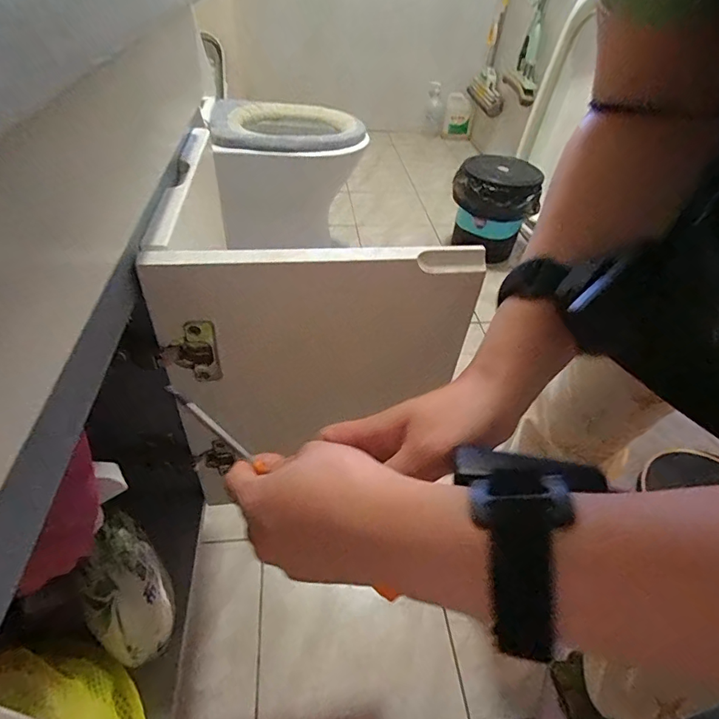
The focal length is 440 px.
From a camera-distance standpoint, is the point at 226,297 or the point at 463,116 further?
the point at 463,116

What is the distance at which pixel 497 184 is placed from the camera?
1.182 metres

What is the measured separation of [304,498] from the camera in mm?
204

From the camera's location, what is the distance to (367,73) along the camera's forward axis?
6.108ft

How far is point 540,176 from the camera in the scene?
125.1 centimetres

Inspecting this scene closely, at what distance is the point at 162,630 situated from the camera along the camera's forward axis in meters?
0.356

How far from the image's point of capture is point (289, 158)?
1.049 meters

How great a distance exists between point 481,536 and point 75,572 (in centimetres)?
29.1

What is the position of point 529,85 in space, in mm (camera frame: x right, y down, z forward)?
(585, -945, 1534)

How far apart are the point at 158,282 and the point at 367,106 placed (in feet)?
6.302

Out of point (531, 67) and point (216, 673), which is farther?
point (531, 67)

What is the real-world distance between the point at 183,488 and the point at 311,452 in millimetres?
305

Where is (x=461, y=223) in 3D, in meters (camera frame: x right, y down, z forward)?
(0.320, -0.427, 1.393)

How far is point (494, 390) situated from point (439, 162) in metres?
1.728

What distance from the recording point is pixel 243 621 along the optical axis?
67.2 cm

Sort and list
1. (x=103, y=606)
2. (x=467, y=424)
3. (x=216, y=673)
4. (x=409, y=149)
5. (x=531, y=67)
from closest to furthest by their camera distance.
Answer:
(x=467, y=424) → (x=103, y=606) → (x=216, y=673) → (x=531, y=67) → (x=409, y=149)

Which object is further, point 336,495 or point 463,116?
point 463,116

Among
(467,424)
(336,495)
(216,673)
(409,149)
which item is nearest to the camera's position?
(336,495)

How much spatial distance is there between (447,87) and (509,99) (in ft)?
1.187

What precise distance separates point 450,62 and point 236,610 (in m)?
2.159

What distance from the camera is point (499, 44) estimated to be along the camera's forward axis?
1632 millimetres

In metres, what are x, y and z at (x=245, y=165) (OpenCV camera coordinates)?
(-0.249, -0.423, 0.970)

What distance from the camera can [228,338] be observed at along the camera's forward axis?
0.374 metres
